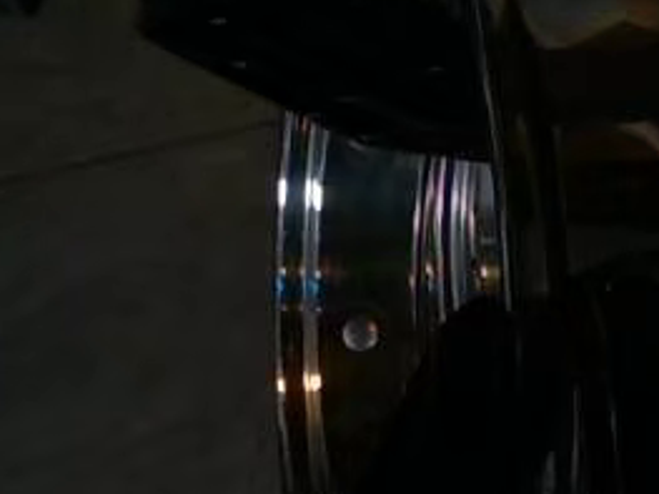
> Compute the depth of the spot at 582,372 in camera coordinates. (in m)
0.089
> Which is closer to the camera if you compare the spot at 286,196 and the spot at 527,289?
spot at 527,289
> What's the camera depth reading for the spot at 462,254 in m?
0.217
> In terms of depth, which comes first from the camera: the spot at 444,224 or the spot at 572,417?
spot at 572,417
